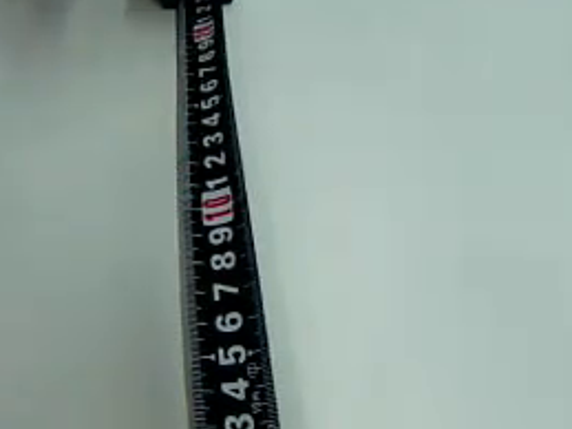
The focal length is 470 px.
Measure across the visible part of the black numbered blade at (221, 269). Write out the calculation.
True size: about 2.2 cm
Edge pixels: (183, 275), (255, 265)
Size in pixels = sqrt((255 - 183)^2 + (275 - 265)^2) = 73 px
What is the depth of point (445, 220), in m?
0.161
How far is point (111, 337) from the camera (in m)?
0.145
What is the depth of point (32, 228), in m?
0.162
